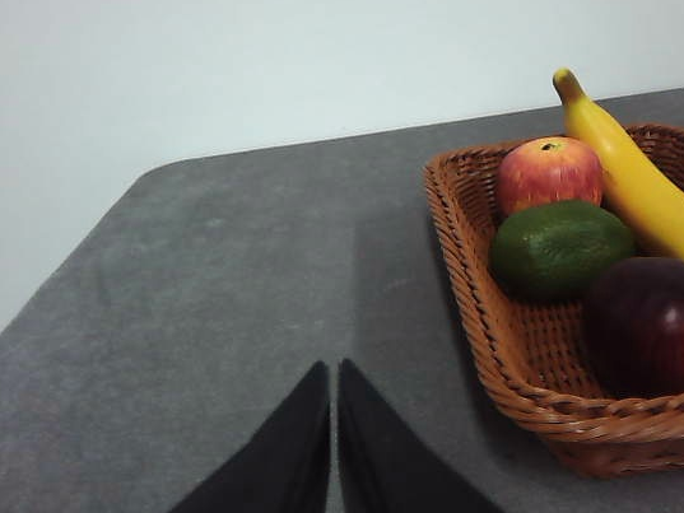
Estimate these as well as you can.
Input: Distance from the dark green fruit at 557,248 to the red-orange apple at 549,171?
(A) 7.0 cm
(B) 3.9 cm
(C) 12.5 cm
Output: A
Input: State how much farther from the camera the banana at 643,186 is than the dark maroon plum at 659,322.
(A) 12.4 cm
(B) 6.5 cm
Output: A
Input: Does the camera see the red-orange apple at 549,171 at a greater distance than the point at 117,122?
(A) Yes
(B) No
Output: B
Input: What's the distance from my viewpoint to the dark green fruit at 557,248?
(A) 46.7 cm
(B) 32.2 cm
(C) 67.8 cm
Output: B
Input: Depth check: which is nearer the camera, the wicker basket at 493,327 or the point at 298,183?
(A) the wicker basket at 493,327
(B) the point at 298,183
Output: A
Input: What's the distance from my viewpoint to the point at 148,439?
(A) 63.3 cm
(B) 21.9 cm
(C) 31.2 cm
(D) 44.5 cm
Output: C
